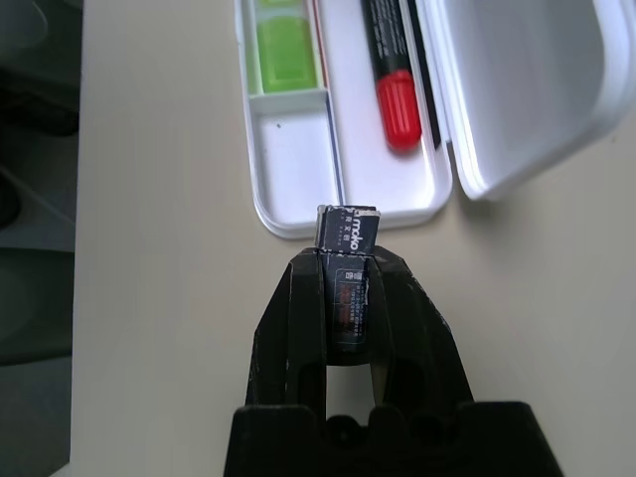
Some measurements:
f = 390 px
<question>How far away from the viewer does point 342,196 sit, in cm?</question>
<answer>17.9</answer>
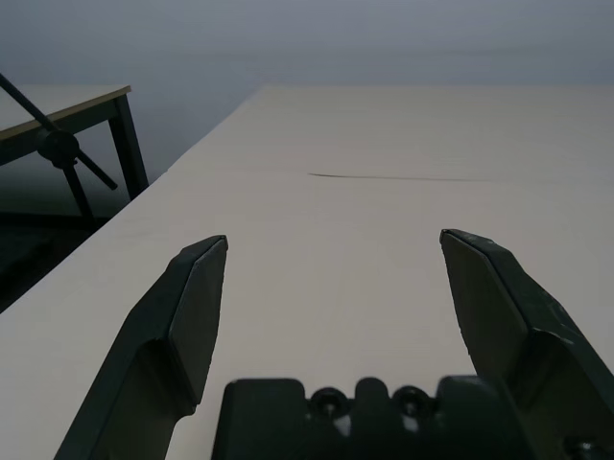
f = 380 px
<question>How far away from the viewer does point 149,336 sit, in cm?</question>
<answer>7.6</answer>
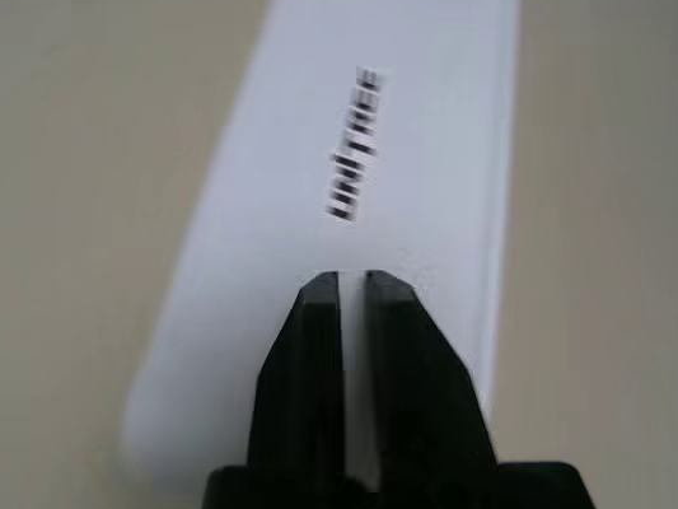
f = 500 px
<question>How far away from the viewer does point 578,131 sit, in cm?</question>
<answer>18.4</answer>
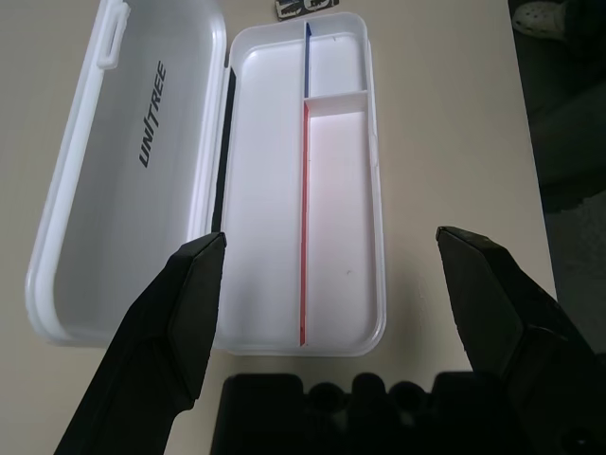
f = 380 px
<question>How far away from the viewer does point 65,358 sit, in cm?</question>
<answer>19.3</answer>
